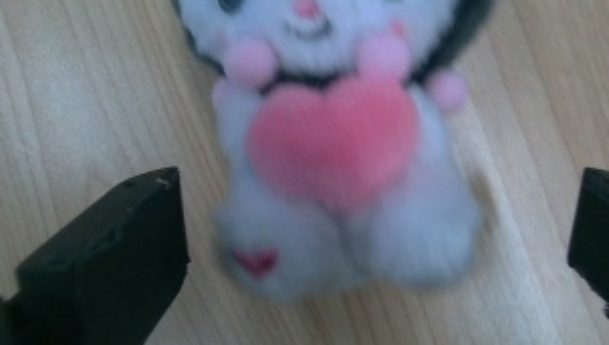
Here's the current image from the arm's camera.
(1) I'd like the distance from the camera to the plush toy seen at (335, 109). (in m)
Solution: 0.080 meters
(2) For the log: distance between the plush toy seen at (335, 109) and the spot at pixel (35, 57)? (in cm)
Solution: 10.3 centimeters
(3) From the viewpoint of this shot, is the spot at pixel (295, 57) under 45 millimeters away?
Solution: No
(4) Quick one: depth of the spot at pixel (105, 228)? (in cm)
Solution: 7.0 centimeters
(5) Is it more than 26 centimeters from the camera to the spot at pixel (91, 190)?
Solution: No
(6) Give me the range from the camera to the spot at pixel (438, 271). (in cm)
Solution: 7.9 centimeters
